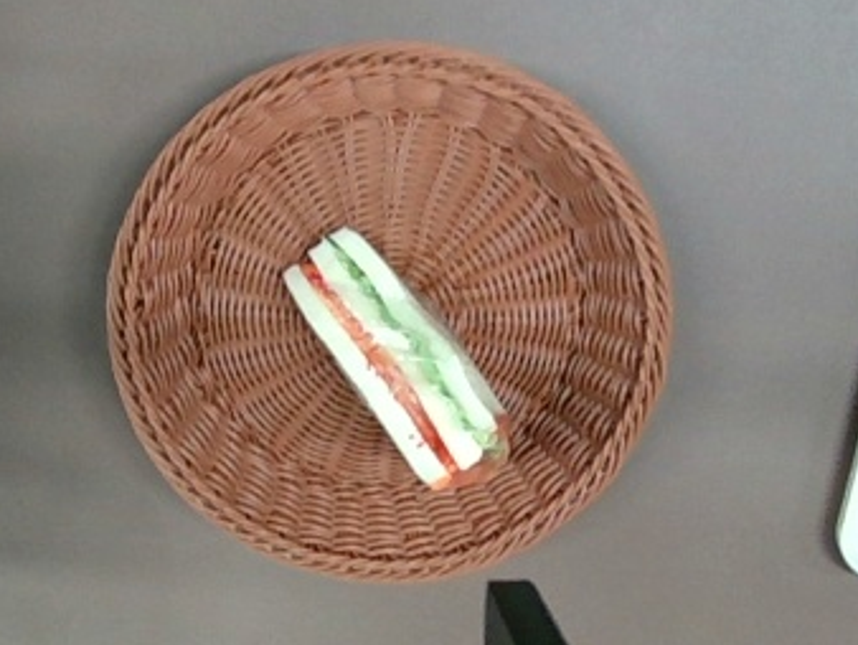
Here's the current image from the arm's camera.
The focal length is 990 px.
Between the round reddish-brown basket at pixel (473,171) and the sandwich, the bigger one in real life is the round reddish-brown basket.
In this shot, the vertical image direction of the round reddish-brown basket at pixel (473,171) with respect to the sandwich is up.
